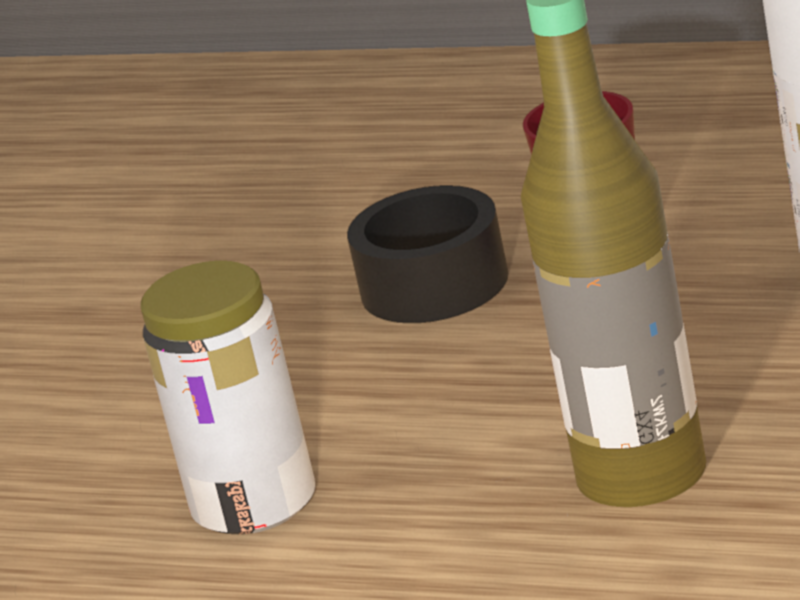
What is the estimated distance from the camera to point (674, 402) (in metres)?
1.65

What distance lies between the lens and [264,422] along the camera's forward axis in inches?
66.75

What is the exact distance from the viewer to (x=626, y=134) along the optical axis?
1.60 metres

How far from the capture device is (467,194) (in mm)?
1950

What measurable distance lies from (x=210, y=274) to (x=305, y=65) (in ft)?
2.06

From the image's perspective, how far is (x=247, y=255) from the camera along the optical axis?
2.04 meters

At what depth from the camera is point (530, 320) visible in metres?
1.89

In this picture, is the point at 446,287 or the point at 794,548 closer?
the point at 794,548

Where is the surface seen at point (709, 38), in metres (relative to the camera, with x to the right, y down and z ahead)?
(0.229, -0.194, 2.198)

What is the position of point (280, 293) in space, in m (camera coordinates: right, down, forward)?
(-0.080, -0.004, 1.983)

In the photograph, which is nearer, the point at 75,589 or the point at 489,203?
the point at 75,589

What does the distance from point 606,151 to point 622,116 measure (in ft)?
1.06

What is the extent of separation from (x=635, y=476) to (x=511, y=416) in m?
0.14

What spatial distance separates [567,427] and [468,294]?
9.57 inches

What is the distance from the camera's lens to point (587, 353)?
1632 mm

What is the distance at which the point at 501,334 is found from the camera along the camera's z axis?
187.7 cm
